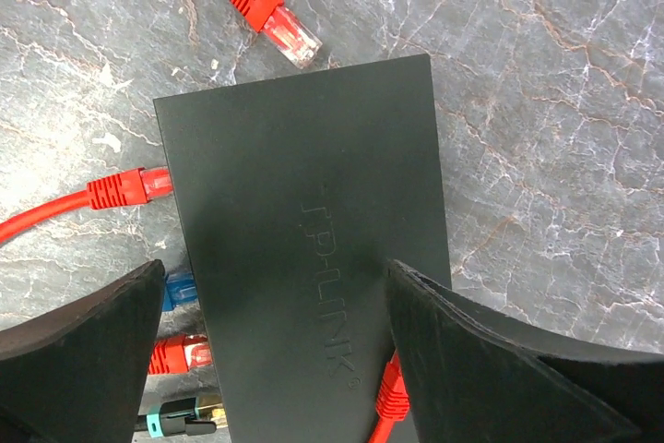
- What is the separation between the fingertips and the black switch located at x=302, y=166, in centimeters? Tell me briefly.
- Estimated at 3.9 cm.
- How far must you still advance to be level with the loose red plug located at x=289, y=32, in centimeters? Tell me briefly.
- 6.8 cm ahead.
- Lateral shift needed to align the end effector with the loose red plug located at x=289, y=32, in centimeters? Tell me briefly.
- Around 0.6 cm to the right.
